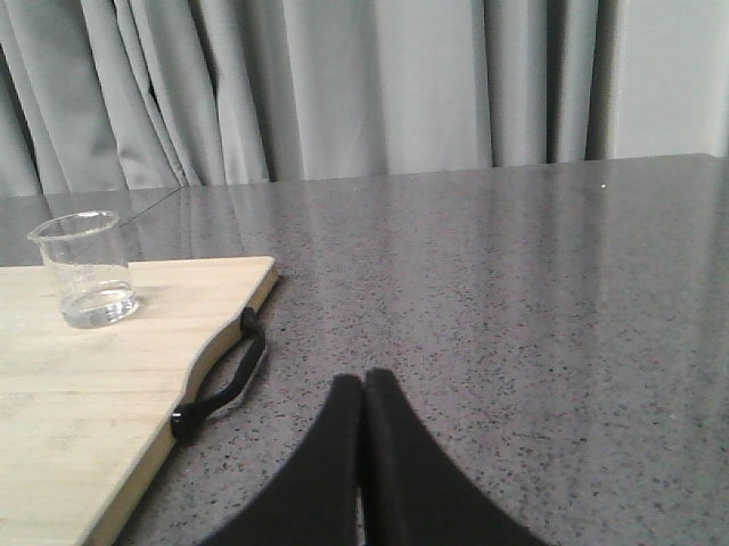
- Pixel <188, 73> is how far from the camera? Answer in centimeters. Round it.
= 72
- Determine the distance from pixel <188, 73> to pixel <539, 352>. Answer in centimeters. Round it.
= 60
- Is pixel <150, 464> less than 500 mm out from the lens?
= yep
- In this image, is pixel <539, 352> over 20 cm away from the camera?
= yep
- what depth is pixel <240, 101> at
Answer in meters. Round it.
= 0.72
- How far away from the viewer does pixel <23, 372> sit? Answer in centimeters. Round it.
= 30
